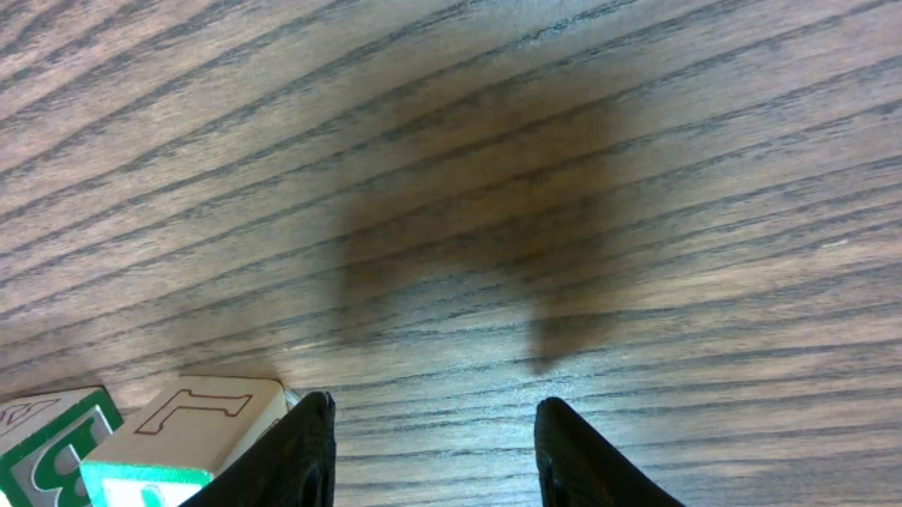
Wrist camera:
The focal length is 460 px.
Follow the gripper's pointing line: does it get within 2 inches of the cropped cube at column 54, row 424? no
